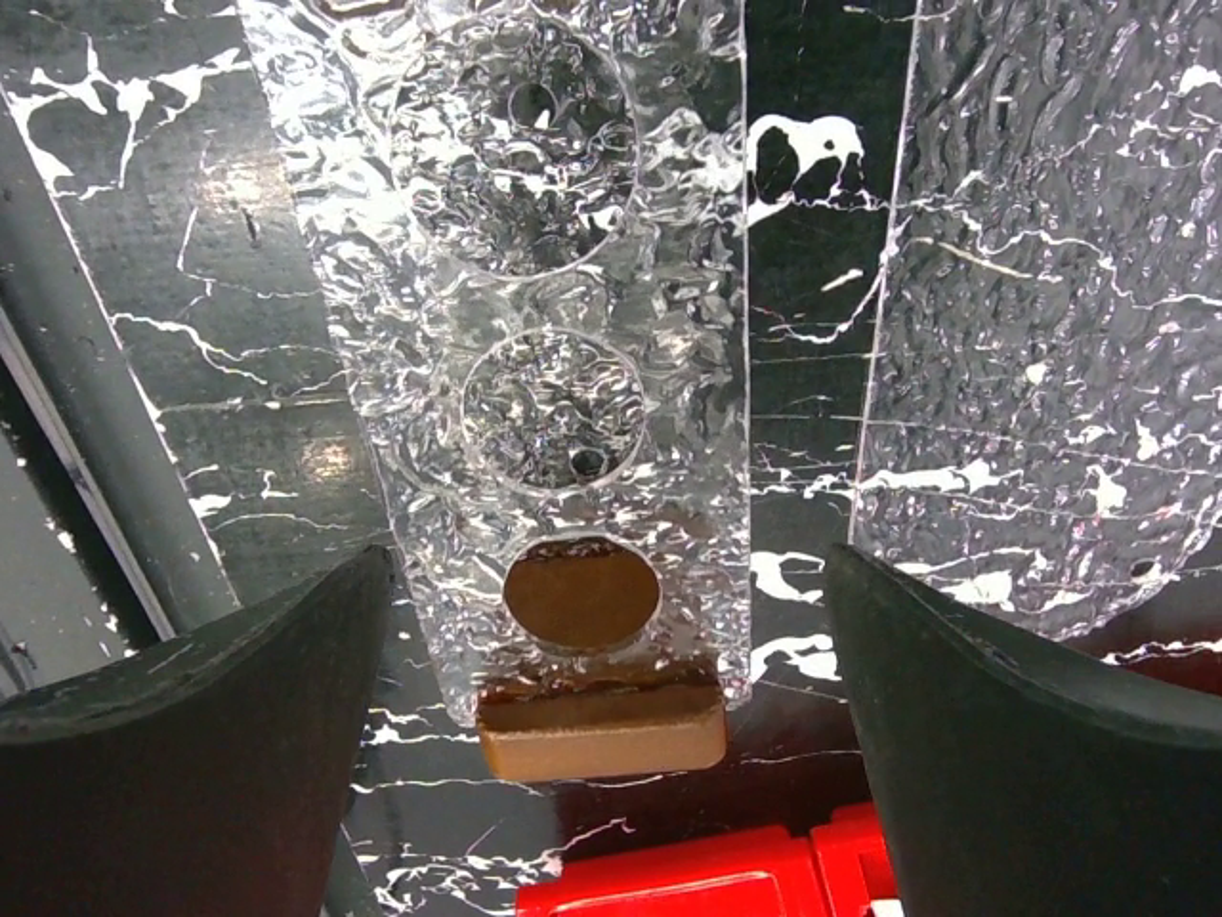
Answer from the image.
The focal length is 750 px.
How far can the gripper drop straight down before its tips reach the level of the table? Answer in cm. Approx. 7.8 cm
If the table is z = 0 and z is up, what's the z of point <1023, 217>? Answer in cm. Approx. 0.0 cm
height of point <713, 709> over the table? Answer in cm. Approx. 7.6 cm
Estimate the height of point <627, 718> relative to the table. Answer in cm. Approx. 7.7 cm
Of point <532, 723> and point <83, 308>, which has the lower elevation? Point <83, 308>
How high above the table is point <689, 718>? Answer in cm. Approx. 7.8 cm
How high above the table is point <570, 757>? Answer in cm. Approx. 8.0 cm
